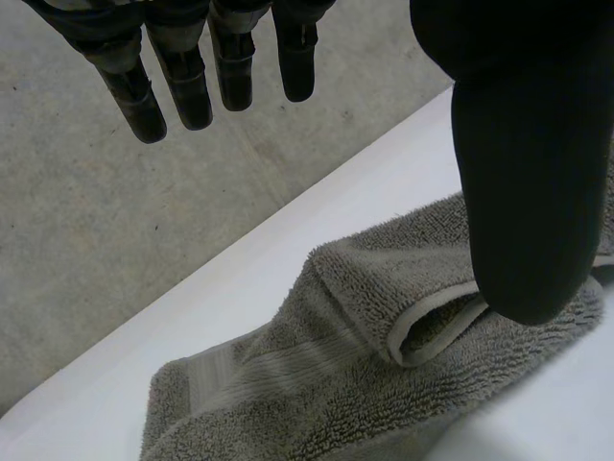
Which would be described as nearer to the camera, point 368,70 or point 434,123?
point 434,123

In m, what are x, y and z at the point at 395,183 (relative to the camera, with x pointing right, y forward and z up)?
(0.116, 0.497, 0.066)

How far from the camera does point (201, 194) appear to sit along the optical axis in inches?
25.77

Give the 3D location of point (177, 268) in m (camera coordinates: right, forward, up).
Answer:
(-0.227, 0.652, -0.060)

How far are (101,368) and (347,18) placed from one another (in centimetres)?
73.1

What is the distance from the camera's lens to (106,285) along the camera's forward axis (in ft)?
2.000

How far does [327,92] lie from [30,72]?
1.571 feet

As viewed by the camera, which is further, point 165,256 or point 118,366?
point 165,256

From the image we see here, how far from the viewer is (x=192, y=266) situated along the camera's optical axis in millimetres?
660

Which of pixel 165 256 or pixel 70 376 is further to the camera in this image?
pixel 165 256

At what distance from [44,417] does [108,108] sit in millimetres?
441

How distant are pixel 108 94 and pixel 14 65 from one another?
120 millimetres

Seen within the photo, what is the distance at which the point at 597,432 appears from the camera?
14.9 centimetres

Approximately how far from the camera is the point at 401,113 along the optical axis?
0.799m

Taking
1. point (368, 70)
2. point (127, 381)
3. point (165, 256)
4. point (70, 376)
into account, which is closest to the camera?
point (127, 381)

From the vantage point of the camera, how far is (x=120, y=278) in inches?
24.28

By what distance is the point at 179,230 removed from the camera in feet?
2.121

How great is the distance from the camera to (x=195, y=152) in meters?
0.642

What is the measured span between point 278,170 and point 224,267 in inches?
8.71

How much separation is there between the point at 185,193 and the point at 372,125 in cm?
39.8

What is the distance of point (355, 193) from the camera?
55.2cm

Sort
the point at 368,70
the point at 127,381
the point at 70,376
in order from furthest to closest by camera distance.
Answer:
the point at 368,70 → the point at 70,376 → the point at 127,381

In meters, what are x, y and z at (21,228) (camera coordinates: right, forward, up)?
(-0.426, 0.555, 0.008)
